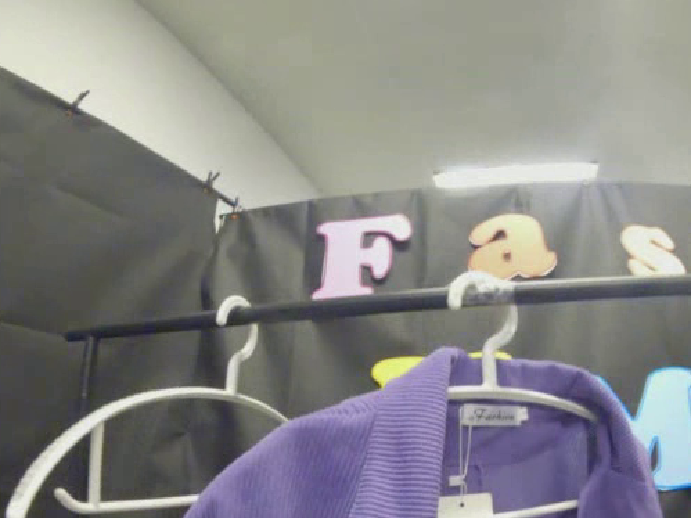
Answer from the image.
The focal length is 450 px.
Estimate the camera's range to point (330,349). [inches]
46.2 in.
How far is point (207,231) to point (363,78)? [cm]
155.2 cm.
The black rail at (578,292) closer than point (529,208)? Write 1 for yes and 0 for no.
1
